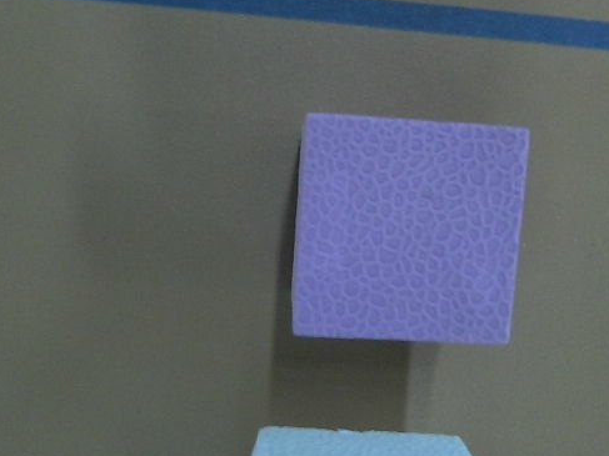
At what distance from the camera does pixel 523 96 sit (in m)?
0.214

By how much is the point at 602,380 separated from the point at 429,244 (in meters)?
0.124

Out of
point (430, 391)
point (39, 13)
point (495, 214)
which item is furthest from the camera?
point (430, 391)

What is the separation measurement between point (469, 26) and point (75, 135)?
0.147 metres

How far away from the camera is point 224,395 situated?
221 mm

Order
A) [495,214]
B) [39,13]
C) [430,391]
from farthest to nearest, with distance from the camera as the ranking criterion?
[430,391] → [39,13] → [495,214]

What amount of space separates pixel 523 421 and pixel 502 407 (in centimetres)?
1.1

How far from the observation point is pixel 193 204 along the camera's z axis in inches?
8.37

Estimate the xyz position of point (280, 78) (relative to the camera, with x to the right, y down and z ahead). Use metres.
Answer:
(-0.009, -0.054, 0.209)

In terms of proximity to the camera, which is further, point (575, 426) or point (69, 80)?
point (575, 426)

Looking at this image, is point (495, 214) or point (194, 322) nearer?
point (495, 214)

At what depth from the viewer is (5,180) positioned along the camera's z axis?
0.209m

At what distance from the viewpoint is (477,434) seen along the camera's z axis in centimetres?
22.7

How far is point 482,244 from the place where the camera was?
0.516 feet

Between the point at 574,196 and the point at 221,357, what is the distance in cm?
14.8

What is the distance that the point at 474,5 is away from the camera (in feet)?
0.687

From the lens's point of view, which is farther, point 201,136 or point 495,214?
point 201,136

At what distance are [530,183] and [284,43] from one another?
10.5cm

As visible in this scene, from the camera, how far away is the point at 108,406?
21.9 centimetres

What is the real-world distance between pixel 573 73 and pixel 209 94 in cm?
13.4

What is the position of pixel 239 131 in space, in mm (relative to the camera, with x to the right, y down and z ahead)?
(-24, -35, 211)

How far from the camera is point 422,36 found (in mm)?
210

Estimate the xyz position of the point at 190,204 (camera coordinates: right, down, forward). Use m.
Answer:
(-0.042, -0.009, 0.213)
